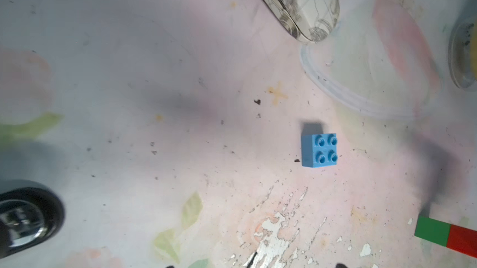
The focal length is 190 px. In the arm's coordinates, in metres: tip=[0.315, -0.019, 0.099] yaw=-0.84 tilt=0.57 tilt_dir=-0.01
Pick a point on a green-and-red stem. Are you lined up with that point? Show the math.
Green-and-red stem: at (467, 241)
Where the gripper would land: (217, 212)
Error right in the picture ≈ 0.311 m
Error up in the picture ≈ -0.057 m
Picture right, in the arm's axes = (cos(yaw), sin(yaw)) = (cos(-0.84), sin(-0.84)) = (0.667, -0.745)
Picture up, in the arm's axes = (-sin(yaw), cos(yaw)) = (0.745, 0.667)
Move = error right · picture right + error up · picture up = 0.311 · (0.667, -0.745) + (-0.057) · (0.745, 0.667) = (0.165, -0.270) m
New position = tip + move = (0.315, -0.019) + (0.165, -0.270) = (0.480, -0.289) m
Length of the move = √(0.165² + (-0.270)²) = 0.316 m
Lined up (within 0.02 m)? 0.316 ≥ 0.02, so no
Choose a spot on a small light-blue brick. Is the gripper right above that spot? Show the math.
Small light-blue brick: at (319, 149)
Where the gripper would land: (217, 212)
Error right in the picture ≈ 0.103 m
Error up in the picture ≈ 0.054 m
Picture right, in the arm's axes = (cos(yaw), sin(yaw)) = (cos(-0.84), sin(-0.84)) = (0.667, -0.745)
Picture up, in the arm's axes = (-sin(yaw), cos(yaw)) = (0.745, 0.667)
Move = error right · picture right + error up · picture up = 0.103 · (0.667, -0.745) + 0.054 · (0.745, 0.667) = (0.109, -0.041) m
New position = tip + move = (0.315, -0.019) + (0.109, -0.041) = (0.424, -0.060) m
Length of the move = √(0.109² + (-0.041)²) = 0.116 m
Lined up (within 0.02 m)? 0.116 ≥ 0.02, so no
